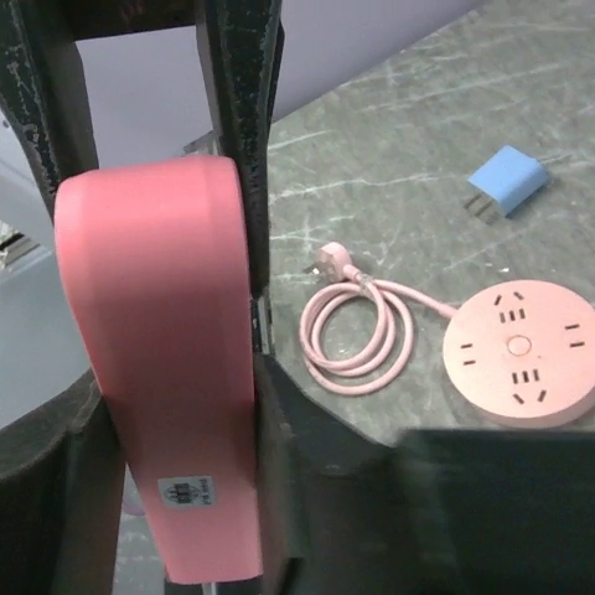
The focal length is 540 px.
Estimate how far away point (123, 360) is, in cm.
9.9
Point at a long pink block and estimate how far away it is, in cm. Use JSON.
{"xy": [148, 217], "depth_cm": 8.7}
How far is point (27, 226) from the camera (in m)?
0.39
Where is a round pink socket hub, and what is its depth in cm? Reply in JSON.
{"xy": [527, 341], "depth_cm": 36.3}
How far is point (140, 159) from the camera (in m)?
0.77
